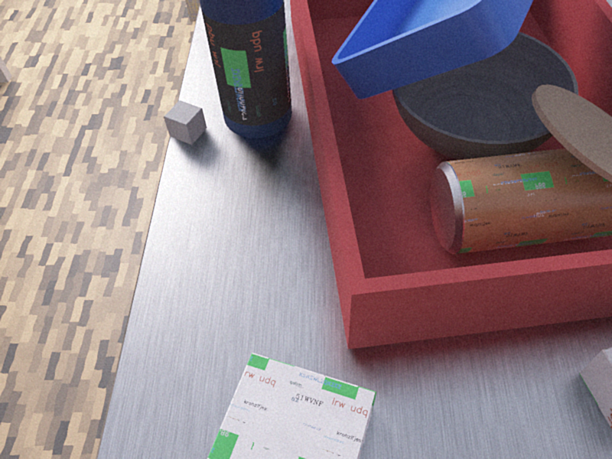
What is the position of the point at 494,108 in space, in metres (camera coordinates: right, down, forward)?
(0.168, -0.108, 0.495)

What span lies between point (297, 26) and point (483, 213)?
0.827 ft

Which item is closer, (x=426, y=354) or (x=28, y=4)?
(x=426, y=354)

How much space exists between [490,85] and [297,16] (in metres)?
0.18

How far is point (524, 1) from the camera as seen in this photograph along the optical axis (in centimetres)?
37.0

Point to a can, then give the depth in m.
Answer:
[518, 201], 0.365 m

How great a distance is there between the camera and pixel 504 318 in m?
0.36

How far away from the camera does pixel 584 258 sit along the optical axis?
1.058ft

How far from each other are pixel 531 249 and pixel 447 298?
119 millimetres

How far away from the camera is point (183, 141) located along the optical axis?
1.619ft

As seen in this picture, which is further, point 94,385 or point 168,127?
point 94,385

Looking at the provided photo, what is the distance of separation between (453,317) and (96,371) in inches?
45.02

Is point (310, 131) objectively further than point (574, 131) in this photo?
Yes

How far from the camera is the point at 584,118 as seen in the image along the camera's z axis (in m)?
0.38

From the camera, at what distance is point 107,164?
5.528 feet

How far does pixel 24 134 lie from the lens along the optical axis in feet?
5.82

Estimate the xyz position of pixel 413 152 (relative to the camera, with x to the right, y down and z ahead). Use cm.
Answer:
(9.2, -6.6, 47.4)

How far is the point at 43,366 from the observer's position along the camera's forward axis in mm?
1310

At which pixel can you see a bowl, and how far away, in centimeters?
[486, 102], 50.0 centimeters

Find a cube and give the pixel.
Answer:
[185,122]
